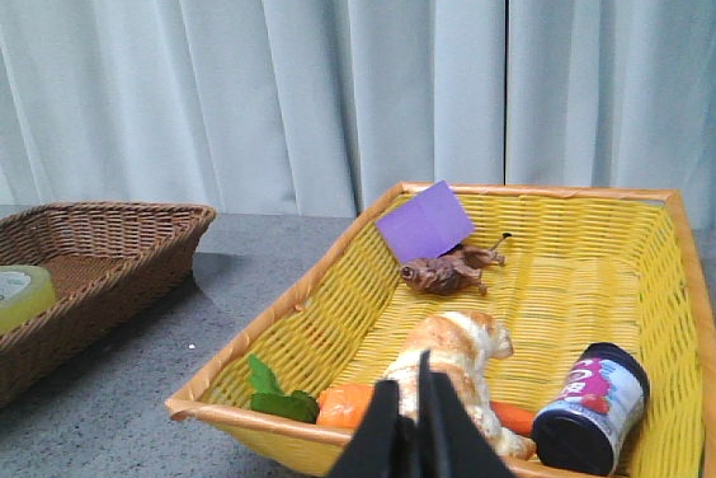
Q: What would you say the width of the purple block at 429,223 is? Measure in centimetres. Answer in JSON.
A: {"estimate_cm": 7.8}
